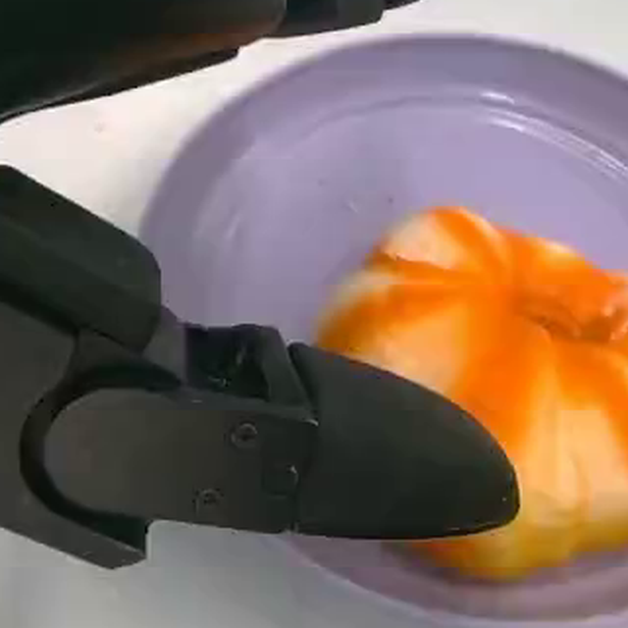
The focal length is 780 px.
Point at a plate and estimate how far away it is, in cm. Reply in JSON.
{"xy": [379, 132], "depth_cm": 29.8}
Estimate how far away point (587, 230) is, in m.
0.27
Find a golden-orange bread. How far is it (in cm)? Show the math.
Position in the image: (585, 373)
Edges: (454, 209), (609, 548)
Size in pixels = √((609 − 454)² + (548 − 209)²) = 373 px
Physical size ≈ 9.9 cm
Distance = focal length × physical size / size in pixels = 780 × 9.9 / 373 = 20.7 cm
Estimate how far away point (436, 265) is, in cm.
21.7
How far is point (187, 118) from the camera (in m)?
0.31
